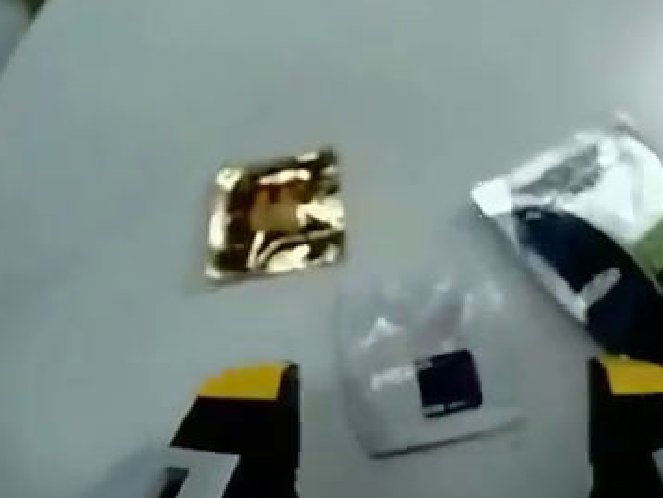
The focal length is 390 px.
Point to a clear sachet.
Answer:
[421, 380]

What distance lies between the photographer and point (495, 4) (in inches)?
9.42

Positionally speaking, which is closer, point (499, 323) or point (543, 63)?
point (499, 323)

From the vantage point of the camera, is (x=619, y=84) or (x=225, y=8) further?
(x=225, y=8)

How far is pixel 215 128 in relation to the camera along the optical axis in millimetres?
216

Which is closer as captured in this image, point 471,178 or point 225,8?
point 471,178

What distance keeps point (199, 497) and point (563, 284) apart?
0.470 ft

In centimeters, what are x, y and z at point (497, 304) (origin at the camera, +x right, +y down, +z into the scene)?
(6.3, 2.3, 14.1)

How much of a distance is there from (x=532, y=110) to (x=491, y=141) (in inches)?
1.42

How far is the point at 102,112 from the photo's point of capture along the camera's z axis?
254 millimetres

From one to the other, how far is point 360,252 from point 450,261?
0.123 ft

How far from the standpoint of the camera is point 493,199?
16.1cm

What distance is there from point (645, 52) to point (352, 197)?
0.25 meters

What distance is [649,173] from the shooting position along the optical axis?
148 mm

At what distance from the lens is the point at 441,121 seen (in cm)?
18.9

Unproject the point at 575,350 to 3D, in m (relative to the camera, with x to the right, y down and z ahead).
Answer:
(0.089, 0.042, 0.125)

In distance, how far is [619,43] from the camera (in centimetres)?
20.0

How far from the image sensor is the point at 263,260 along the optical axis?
0.17 meters
